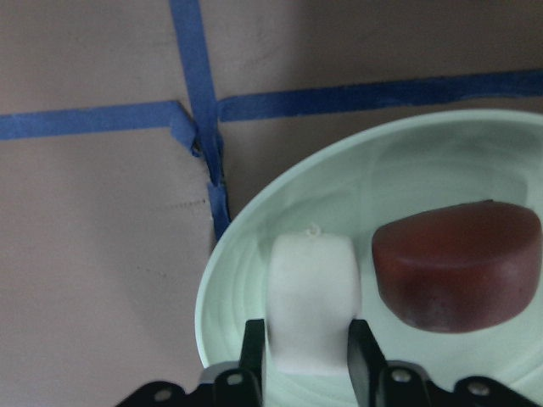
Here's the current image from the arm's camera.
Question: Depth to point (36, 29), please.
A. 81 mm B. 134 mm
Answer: B. 134 mm

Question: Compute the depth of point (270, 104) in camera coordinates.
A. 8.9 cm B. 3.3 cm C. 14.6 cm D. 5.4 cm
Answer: C. 14.6 cm

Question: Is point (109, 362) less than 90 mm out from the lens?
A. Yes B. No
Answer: B. No

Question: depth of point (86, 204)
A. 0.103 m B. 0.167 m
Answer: B. 0.167 m

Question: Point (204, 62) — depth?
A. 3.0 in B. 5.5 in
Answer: B. 5.5 in

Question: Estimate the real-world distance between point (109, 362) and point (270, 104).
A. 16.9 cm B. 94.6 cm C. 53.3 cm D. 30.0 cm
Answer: A. 16.9 cm

